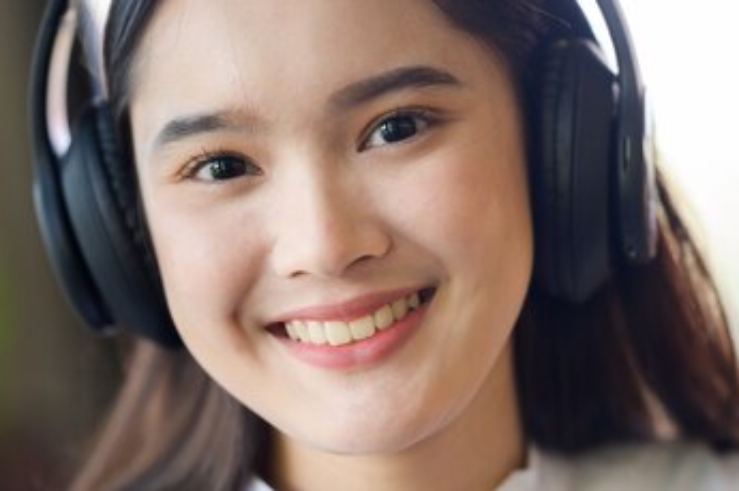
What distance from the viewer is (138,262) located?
0.93 m

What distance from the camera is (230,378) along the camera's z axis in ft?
3.04

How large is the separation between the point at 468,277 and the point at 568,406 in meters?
0.26

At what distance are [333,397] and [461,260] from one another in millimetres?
95

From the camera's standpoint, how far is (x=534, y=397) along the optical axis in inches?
43.6

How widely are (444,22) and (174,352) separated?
33 cm

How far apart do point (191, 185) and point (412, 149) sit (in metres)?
0.11

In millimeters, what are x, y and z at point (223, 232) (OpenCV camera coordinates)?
(-73, -6, 879)

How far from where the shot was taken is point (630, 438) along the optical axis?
1146 mm

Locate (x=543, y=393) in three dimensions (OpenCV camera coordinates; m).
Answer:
(0.11, 0.09, 1.11)

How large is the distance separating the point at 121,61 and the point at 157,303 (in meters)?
0.13

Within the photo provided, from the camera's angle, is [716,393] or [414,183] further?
[716,393]

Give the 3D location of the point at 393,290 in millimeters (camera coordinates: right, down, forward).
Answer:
(12, 22, 878)

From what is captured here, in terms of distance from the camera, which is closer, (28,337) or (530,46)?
(530,46)

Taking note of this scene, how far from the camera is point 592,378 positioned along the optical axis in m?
1.12

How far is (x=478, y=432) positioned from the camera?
1.04m

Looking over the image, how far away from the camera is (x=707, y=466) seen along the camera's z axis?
3.70ft

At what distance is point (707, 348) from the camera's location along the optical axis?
112 centimetres

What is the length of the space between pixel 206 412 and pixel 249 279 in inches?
9.4

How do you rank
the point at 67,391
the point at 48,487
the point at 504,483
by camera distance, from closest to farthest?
the point at 504,483 < the point at 48,487 < the point at 67,391

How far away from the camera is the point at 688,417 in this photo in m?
1.15

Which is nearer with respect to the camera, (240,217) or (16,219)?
(240,217)

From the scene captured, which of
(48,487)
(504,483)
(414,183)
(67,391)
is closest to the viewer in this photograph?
(414,183)
